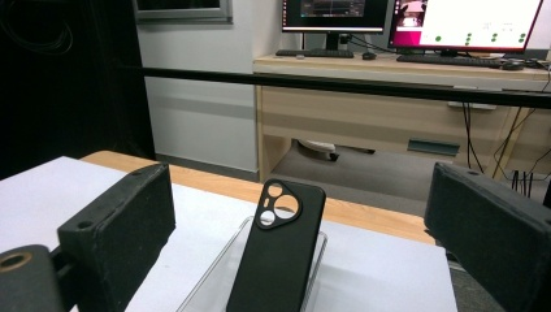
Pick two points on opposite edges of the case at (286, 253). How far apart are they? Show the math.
Physical size ≈ 7.4 cm
Endpoints: (247, 241), (310, 260)
Apparent size = √((310 − 247)² + (260 − 241)²) = 66 px
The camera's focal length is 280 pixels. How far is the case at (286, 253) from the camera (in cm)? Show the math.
Depth = focal length × physical size ÷ apparent size = 280 × 7.4 ÷ 66 = 31.4 cm
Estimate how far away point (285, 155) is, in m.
2.165
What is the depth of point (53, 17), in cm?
131.3
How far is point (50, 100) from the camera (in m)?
1.370
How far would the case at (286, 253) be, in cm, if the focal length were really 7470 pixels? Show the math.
Depth = focal length × physical size ÷ apparent size = 7470 × 7.4 ÷ 66 = 837.5 cm
